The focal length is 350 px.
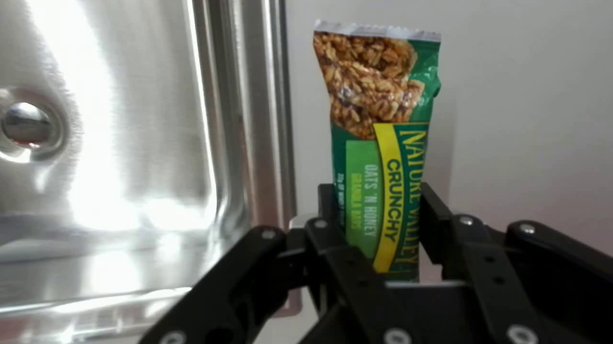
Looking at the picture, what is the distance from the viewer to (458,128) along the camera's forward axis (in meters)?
0.26

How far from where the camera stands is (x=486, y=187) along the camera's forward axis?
0.919 feet

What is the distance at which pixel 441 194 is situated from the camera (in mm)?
277

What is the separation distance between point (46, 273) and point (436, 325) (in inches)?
11.83

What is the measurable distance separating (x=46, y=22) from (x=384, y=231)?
9.37 inches

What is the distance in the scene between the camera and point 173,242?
0.28 metres

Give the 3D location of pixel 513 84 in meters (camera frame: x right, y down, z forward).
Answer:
(0.152, -0.064, 0.255)

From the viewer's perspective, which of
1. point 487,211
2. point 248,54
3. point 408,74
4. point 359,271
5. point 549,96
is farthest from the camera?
point 487,211

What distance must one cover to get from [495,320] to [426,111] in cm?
8.2

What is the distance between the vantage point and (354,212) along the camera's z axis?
0.469ft

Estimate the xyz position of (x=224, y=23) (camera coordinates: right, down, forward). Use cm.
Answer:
(-5.3, -9.5, 22.4)

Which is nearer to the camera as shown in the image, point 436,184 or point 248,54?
point 248,54

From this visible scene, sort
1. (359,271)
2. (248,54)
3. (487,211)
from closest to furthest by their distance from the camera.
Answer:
1. (359,271)
2. (248,54)
3. (487,211)

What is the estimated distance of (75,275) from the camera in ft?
0.90

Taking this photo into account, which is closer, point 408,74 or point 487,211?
point 408,74

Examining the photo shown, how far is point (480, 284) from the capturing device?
3.34 inches

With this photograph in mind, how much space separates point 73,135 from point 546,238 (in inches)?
10.88

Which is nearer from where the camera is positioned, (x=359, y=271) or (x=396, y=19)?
(x=359, y=271)

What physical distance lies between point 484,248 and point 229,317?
72mm

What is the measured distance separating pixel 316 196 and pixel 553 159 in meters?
0.19

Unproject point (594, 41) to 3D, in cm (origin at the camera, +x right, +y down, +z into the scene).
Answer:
(21.0, -9.6, 25.3)

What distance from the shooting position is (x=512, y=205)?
28.9cm

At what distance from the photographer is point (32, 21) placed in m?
0.22
